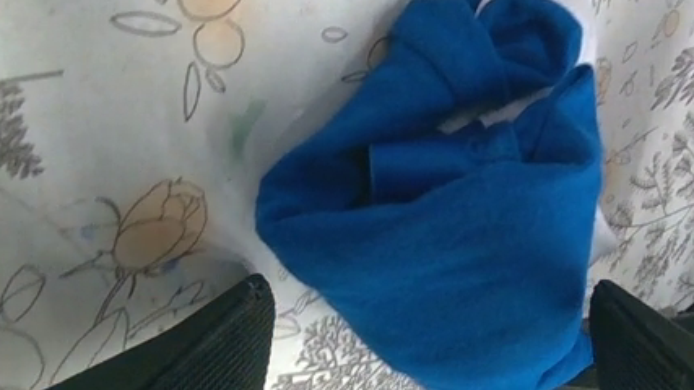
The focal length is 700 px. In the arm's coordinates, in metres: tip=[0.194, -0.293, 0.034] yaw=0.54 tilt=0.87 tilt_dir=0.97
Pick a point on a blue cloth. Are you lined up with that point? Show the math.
Blue cloth: pixel (428, 223)
Going straight down, the gripper lands at: (433, 290)
Error right in the image ≈ -0.005 m
Error up in the image ≈ 0.022 m
Image right, in the arm's axes = (cos(yaw), sin(yaw)) = (cos(0.54), sin(0.54)) = (0.858, 0.514)
Image up, in the arm's axes = (-sin(yaw), cos(yaw)) = (-0.514, 0.858)
Move = error right * image right + error up * image up = -0.005 * (0.858, 0.514) + 0.022 * (-0.514, 0.858) = (-0.016, 0.016) m
New position = tip + move = (0.194, -0.293) + (-0.016, 0.016) = (0.178, -0.277) m
Distance to move = sqrt((-0.016)^2 + 0.016^2) = 0.023 m
Lined up (within 0.02 m)? 0.023 >= 0.02, so no
